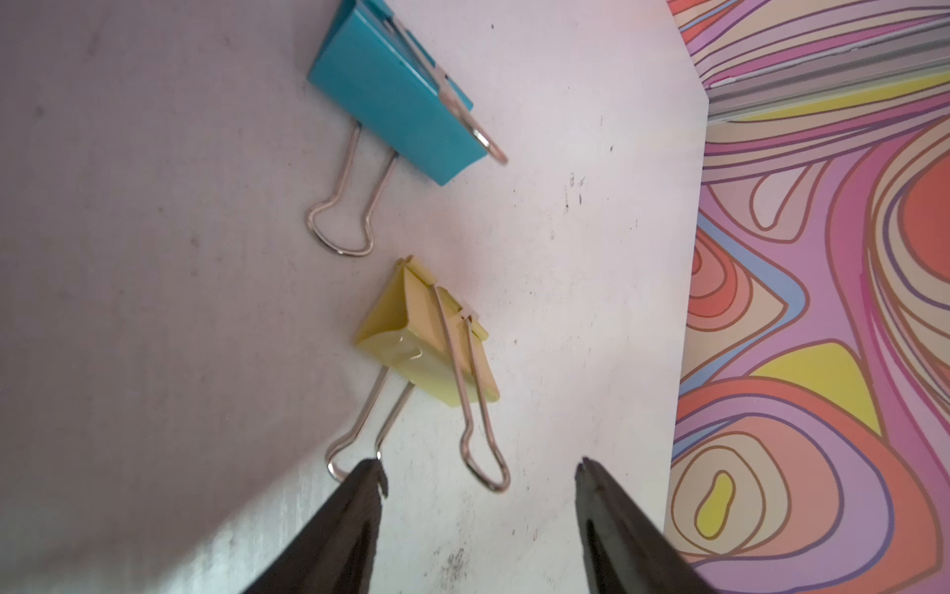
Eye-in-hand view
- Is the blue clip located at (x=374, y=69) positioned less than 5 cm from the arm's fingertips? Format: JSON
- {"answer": false}
